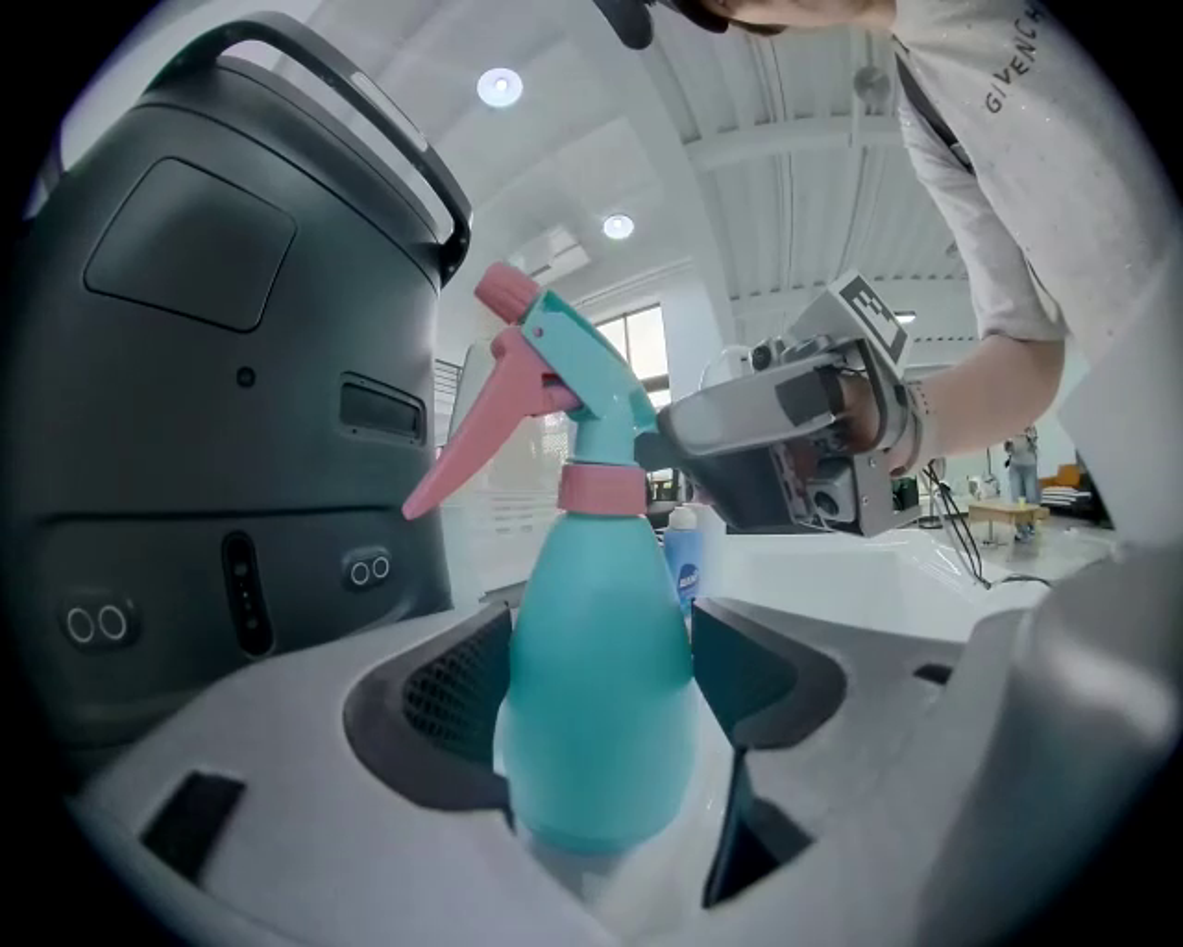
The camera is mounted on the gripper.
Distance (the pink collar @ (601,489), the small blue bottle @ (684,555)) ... 8.4 inches
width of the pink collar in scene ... 0.6 inches
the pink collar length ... 1.0 inches
